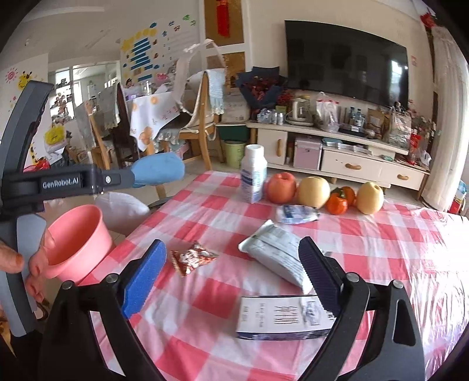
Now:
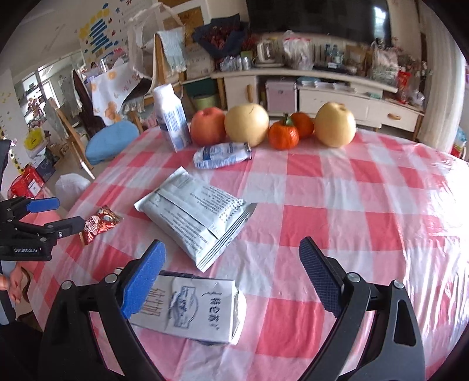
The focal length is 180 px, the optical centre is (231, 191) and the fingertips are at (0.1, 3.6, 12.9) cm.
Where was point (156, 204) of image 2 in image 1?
[262, 247]
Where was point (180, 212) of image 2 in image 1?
[286, 255]
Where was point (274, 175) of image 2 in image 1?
[334, 233]
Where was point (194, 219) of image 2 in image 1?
[298, 261]
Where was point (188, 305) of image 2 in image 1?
[314, 312]
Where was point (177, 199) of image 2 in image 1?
[280, 246]
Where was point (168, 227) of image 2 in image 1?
[278, 265]
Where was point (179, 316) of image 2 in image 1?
[311, 319]
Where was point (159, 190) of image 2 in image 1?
[258, 237]
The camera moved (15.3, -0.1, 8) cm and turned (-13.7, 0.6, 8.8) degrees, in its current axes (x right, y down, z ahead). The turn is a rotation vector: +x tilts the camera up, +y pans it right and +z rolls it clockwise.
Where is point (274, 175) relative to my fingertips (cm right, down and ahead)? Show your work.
Match in image 1: (334, 233)
Lens distortion: too large to triangulate
Depth by eye ~ 25.5 cm
Right of the camera = (x - centre x) * depth / focal length = (274 - 231) * 25.5 / 180 = 6.1 cm
Down from the camera = (y - centre y) * depth / focal length = (175 - 191) * 25.5 / 180 = -2.3 cm
Offset = (right, down, depth) - fingertips = (6.1, -2.3, 25.5) - (0.1, 3.6, 12.9) = (6.0, -5.9, 12.6) cm
If I closed now, would that point be between the fingertips? no
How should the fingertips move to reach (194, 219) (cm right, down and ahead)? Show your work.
Match in image 1: (298, 261)
Lens distortion: too large to triangulate
Depth by eye ~ 19.3 cm
Right of the camera ~ -4.1 cm
Down from the camera ~ 3.1 cm
Offset = (right, down, depth) - fingertips = (-4.1, 3.1, 19.3) - (0.1, 3.6, 12.9) = (-4.2, -0.5, 6.4) cm
If I closed now, would that point be between the fingertips? no
